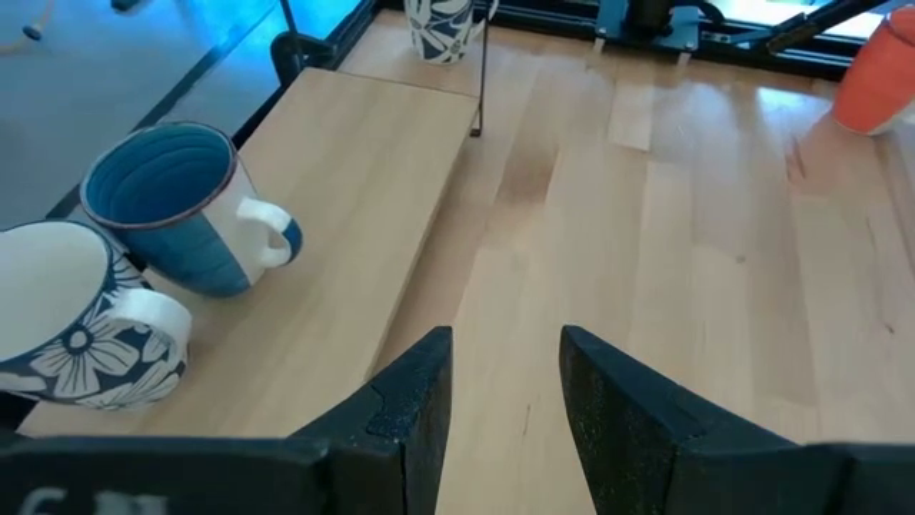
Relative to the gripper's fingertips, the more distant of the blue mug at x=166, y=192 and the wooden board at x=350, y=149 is the wooden board.
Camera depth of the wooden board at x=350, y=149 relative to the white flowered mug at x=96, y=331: farther.
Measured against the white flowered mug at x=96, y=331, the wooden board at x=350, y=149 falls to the right in the image.
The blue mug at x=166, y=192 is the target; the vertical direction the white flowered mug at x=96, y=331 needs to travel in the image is up.
